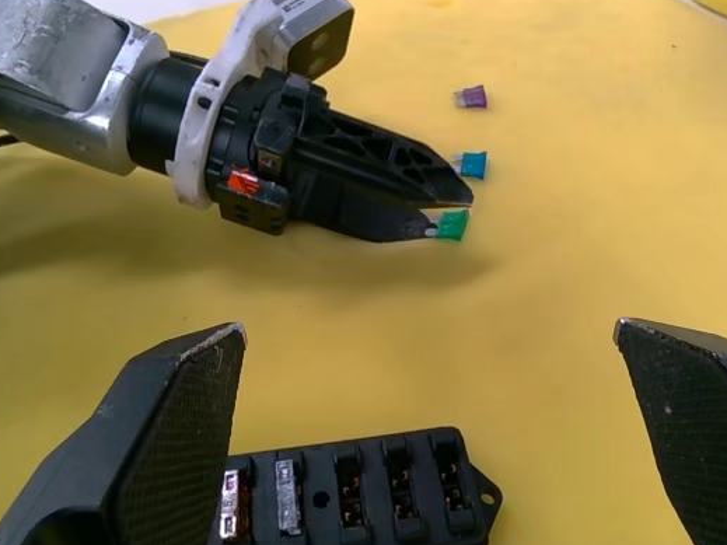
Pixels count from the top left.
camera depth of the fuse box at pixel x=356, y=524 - 152 mm
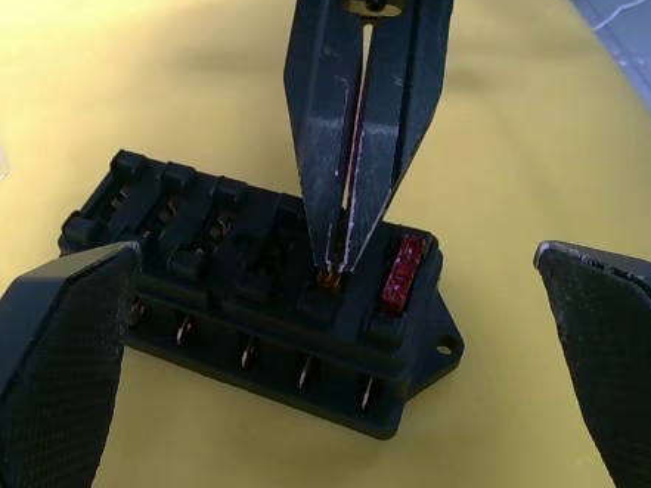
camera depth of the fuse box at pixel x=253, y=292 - 127 mm
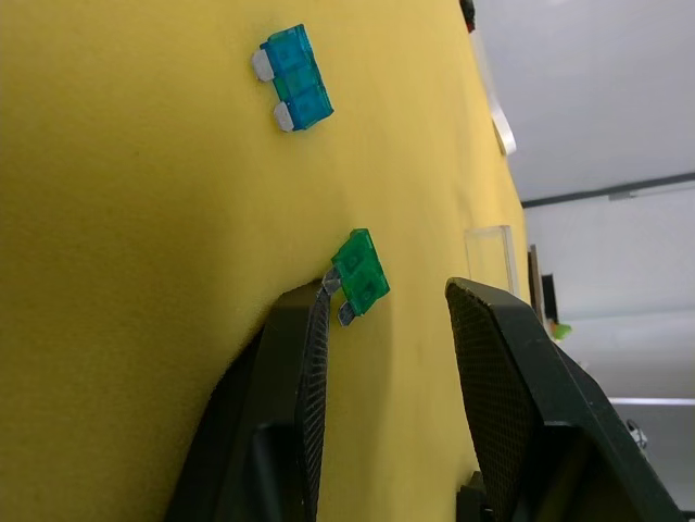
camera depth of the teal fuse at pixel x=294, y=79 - 87 mm
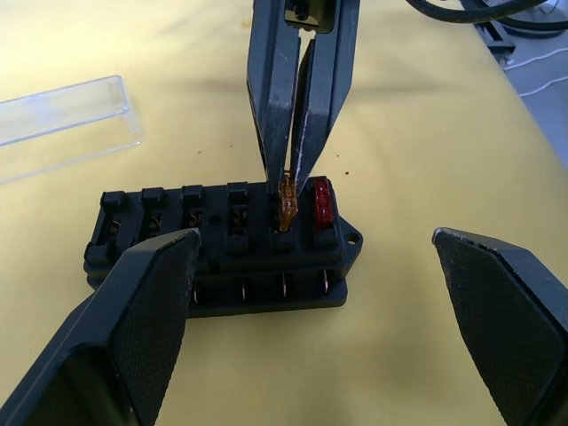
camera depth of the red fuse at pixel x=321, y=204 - 120 mm
